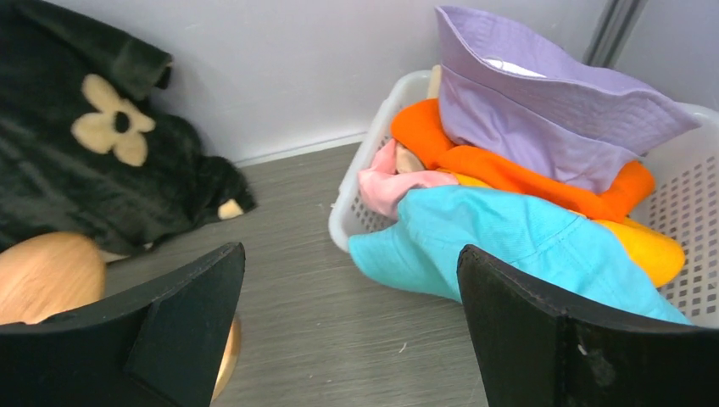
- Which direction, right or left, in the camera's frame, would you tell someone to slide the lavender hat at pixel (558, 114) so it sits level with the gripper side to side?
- left
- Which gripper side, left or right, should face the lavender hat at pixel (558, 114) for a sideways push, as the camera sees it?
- right
